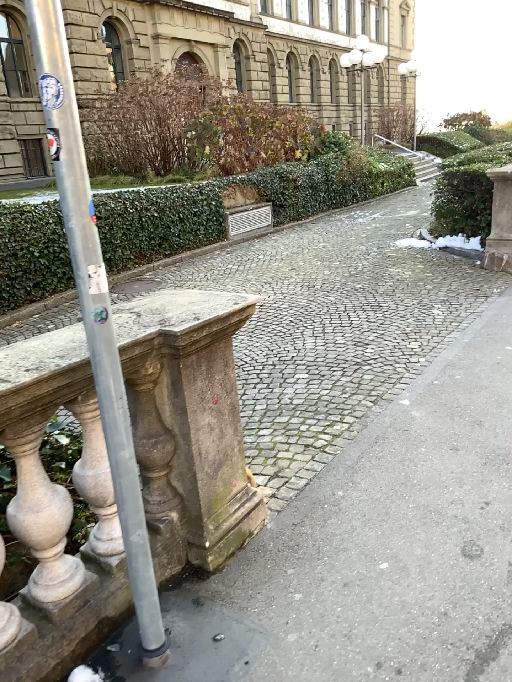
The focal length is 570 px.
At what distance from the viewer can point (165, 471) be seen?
2.17 m

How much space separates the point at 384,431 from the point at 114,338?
2125mm

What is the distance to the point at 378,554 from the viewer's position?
2.34m

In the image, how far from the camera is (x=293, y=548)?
240 centimetres

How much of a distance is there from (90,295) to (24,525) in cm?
80

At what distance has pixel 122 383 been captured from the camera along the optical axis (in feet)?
6.79

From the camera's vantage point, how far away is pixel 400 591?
2143 mm

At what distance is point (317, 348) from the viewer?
4961mm

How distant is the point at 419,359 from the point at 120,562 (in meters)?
3.16

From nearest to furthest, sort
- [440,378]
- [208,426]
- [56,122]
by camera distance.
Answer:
[56,122], [208,426], [440,378]

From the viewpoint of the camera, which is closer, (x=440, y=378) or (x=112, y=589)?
(x=112, y=589)

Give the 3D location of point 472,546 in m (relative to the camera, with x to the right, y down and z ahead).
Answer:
(0.91, 0.89, 2.37)

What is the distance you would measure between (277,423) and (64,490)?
6.41ft

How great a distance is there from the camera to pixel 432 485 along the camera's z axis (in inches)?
111

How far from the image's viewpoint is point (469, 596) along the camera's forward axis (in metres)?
2.11

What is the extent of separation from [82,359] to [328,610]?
128 cm

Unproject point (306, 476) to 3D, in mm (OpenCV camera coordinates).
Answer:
(274, 758, 2984)

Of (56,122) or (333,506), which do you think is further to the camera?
(333,506)

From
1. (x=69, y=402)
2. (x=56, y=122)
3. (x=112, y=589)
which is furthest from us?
(x=112, y=589)

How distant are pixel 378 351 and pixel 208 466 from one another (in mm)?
2767

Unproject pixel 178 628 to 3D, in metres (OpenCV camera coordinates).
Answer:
(-0.27, 1.04, 2.00)

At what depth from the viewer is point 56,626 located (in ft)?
5.93
